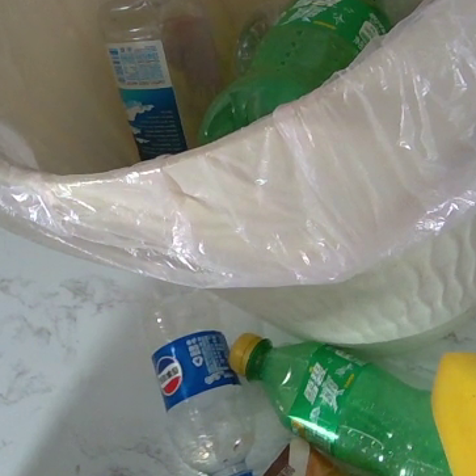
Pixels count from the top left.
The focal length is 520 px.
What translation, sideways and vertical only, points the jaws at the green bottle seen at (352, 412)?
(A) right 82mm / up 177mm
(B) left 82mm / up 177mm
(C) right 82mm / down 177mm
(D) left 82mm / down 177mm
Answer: (C) right 82mm / down 177mm
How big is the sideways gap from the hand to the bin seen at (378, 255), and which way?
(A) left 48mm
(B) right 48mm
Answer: (B) right 48mm
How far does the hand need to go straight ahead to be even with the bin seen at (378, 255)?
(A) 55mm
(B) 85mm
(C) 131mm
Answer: (A) 55mm
